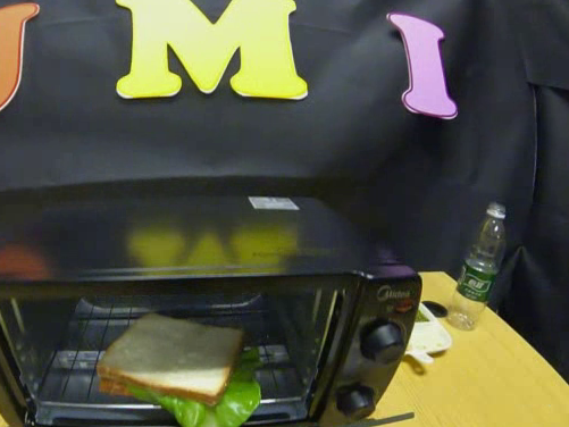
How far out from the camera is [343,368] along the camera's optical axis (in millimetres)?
232

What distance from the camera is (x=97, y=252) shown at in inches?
8.42

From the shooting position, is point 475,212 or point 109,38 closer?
point 109,38

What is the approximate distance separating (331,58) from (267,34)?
0.402 feet

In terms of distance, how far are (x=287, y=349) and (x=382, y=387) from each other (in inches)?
3.73

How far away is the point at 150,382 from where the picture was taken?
218 millimetres

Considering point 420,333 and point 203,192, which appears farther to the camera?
point 203,192

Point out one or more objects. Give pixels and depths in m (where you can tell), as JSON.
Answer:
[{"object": "sandwich", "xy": [175, 360], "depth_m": 0.242}, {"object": "glass door", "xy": [160, 423]}]

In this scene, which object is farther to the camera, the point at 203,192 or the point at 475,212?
the point at 475,212

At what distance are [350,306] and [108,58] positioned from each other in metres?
0.54

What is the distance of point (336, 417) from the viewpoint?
0.818ft

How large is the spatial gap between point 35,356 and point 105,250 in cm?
13.2

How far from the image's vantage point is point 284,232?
0.28 metres

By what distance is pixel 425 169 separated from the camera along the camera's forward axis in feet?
2.34

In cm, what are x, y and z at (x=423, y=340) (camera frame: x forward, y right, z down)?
(41.9, 18.8, 16.7)

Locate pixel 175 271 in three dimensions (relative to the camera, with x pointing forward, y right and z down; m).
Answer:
(0.193, -0.061, 0.037)

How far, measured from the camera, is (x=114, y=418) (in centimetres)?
21.9

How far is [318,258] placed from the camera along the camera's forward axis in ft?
0.77
